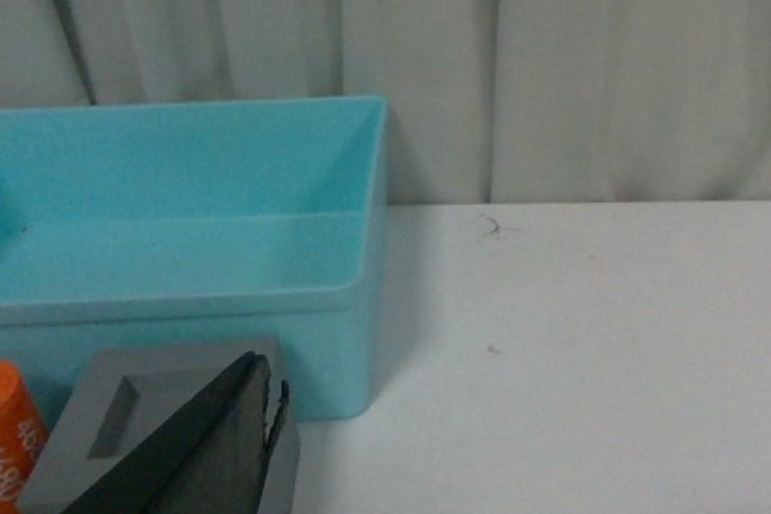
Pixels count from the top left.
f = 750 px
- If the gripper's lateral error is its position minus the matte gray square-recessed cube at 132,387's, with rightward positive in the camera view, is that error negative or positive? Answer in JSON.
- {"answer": "positive"}
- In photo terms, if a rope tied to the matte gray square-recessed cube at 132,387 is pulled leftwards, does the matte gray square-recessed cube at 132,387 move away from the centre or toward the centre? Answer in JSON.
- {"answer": "away from the centre"}
